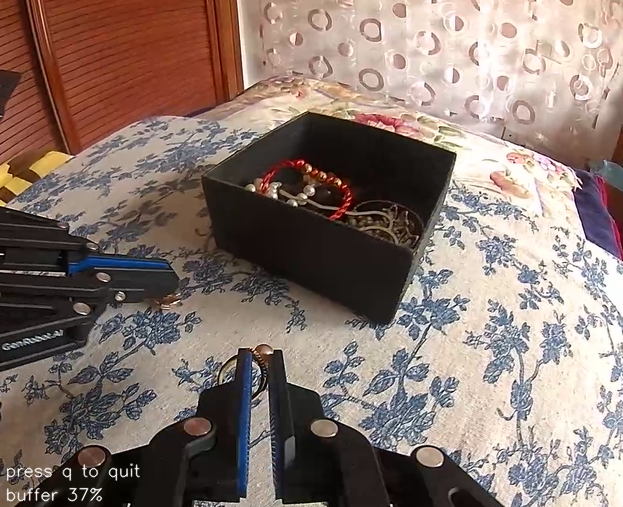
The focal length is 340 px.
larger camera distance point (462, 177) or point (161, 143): Point (462, 177).
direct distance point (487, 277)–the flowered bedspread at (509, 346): 5.7 centimetres.
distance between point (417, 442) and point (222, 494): 11.3 centimetres.
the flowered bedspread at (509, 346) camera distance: 17.7 centimetres.
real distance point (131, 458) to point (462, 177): 101.6 centimetres.
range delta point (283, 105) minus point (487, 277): 95.0 centimetres.
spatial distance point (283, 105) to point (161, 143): 91.3 centimetres.
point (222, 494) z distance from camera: 5.7 centimetres.
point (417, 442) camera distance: 13.7 centimetres.
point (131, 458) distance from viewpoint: 6.1 centimetres.
